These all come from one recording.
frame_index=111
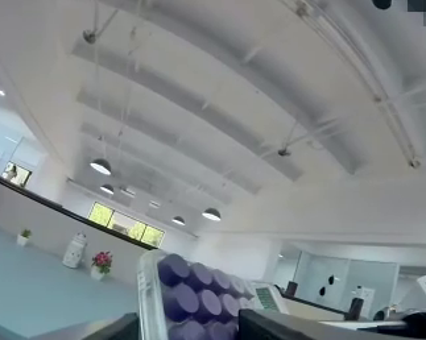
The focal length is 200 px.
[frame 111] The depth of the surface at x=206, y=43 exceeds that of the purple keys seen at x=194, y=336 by 2.48 meters.
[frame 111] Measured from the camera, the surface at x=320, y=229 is 3.60 meters away.
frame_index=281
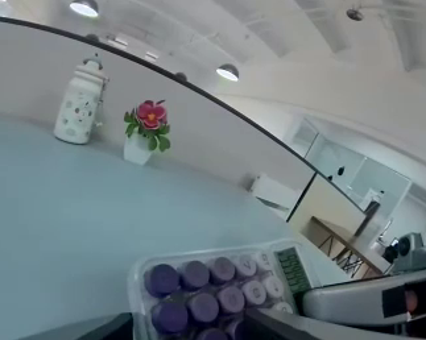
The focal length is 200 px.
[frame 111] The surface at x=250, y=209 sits 5.66 meters from the camera.
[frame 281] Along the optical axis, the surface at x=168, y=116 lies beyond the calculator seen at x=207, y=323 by 0.53 meters.
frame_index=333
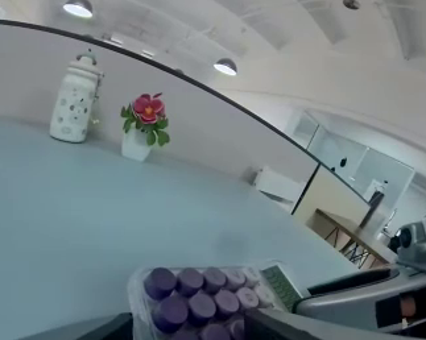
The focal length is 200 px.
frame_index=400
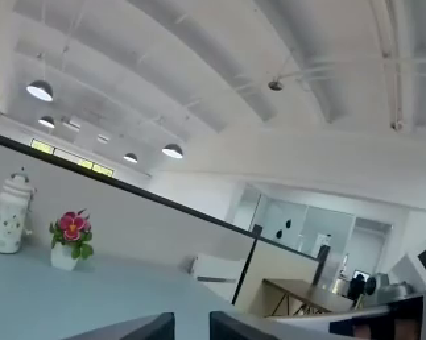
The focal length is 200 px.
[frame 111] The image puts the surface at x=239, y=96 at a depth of 3.42 meters.
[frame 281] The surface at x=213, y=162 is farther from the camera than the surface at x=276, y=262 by 0.62 meters.
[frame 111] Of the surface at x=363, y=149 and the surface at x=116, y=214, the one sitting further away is the surface at x=116, y=214.
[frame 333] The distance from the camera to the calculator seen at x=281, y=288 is 0.12 meters.
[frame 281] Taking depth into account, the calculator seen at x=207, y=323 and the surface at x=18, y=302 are 0.12 meters apart.
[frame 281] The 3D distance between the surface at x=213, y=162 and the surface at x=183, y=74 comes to 5.61 meters.
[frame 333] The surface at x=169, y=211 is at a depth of 0.27 meters.
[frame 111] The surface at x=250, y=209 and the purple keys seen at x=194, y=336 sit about 5.78 meters from each other.
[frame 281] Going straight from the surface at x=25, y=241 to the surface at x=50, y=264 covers 0.03 meters.
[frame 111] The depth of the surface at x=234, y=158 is 4.96 meters.
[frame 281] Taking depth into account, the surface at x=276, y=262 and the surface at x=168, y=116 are 0.56 meters apart.
